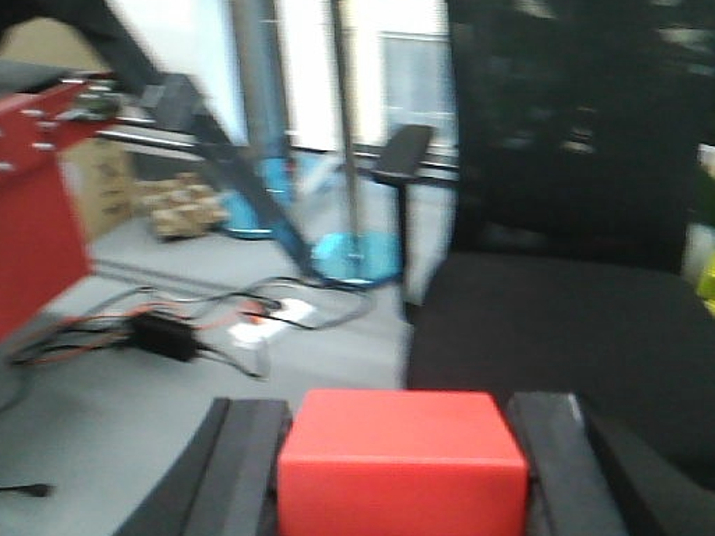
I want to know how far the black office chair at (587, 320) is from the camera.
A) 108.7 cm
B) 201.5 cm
A) 108.7 cm
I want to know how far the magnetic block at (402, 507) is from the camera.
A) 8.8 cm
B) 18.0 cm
A) 8.8 cm
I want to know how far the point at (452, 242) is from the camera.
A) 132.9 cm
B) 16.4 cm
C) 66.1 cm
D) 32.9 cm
A) 132.9 cm
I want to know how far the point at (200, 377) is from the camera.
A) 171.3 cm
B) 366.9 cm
A) 171.3 cm
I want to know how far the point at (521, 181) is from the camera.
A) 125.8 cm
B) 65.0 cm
A) 125.8 cm
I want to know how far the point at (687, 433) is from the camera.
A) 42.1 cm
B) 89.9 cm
B) 89.9 cm
